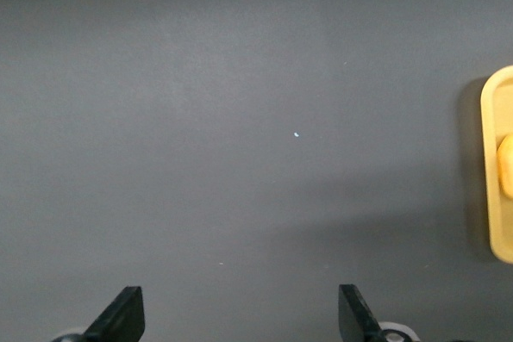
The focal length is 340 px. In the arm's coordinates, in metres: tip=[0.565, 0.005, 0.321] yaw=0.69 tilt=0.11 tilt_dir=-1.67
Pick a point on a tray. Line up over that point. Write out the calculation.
Tray: pixel (494, 230)
Spot straight below the gripper: (272, 187)
Offset right in the image ≈ 0.299 m
Offset up in the image ≈ -0.055 m
Image right, in the arm's axes = (cos(yaw), sin(yaw)) = (cos(0.69), sin(0.69)) = (0.771, 0.637)
Image up, in the arm's axes = (-sin(yaw), cos(yaw)) = (-0.637, 0.771)
Move = offset right × image right + offset up × image up = 0.299 × (0.771, 0.637) + (-0.055) × (-0.637, 0.771) = (0.266, 0.148) m
New position = tip + move = (0.565, 0.005) + (0.266, 0.148) = (0.831, 0.153) m
Length of the move = √(0.266² + 0.148²) = 0.304 m
Lined up to begin with (within 0.02 m)? 0.304 ≥ 0.02, so no
